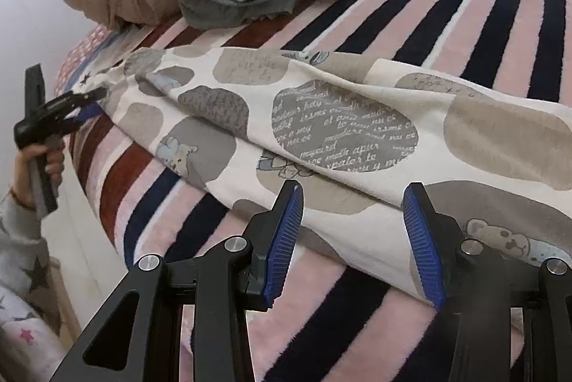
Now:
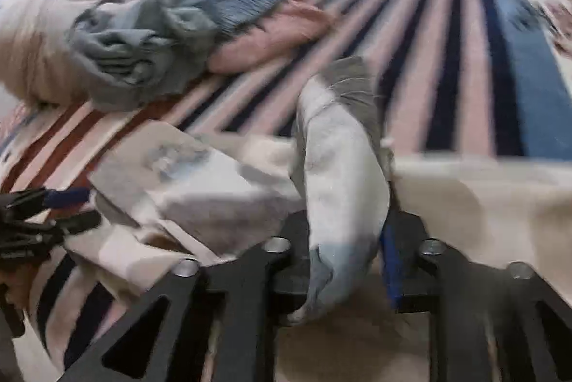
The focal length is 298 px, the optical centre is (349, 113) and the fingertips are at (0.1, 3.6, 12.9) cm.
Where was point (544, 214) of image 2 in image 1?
out of view
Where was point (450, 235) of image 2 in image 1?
[549, 173]
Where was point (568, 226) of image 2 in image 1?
out of view
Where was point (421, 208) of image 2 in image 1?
[527, 143]
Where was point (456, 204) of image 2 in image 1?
[556, 142]
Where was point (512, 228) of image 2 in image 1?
out of view
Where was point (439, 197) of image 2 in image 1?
[543, 133]
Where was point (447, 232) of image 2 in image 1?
[547, 170]
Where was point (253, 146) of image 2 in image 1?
[380, 70]
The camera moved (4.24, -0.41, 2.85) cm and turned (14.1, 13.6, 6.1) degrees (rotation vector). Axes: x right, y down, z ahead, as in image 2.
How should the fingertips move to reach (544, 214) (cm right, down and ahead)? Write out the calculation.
In image 1: out of view, so can't triangulate
Estimated depth ≈ 14.9 cm
Right of the camera ≈ 12.2 cm
Down from the camera ≈ 6.3 cm
From the fingertips = (right, down, depth) − fingertips = (12.2, 6.3, 14.9) − (0.1, 3.6, 12.9) = (12.1, 2.7, 2.0) cm
Between the fingers? no
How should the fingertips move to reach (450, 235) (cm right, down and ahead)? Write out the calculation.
In image 1: (549, 173)
Lens distortion: too large to triangulate
Estimated depth ≈ 15.8 cm
Right of the camera ≈ 6.0 cm
Down from the camera ≈ 7.1 cm
From the fingertips = (right, down, depth) − fingertips = (6.0, 7.1, 15.8) − (0.1, 3.6, 12.9) = (5.9, 3.5, 2.9) cm
Between the fingers? no
